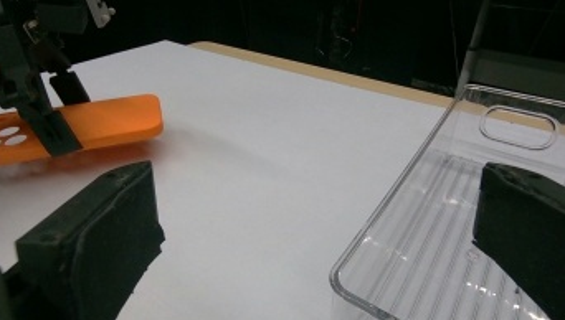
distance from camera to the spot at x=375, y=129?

It's roughly 398 millimeters from the lens.

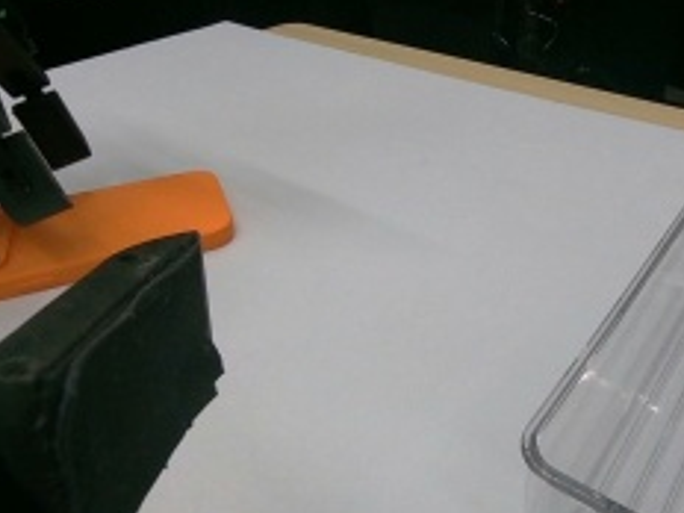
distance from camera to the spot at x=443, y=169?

It's roughly 404 millimeters from the lens.

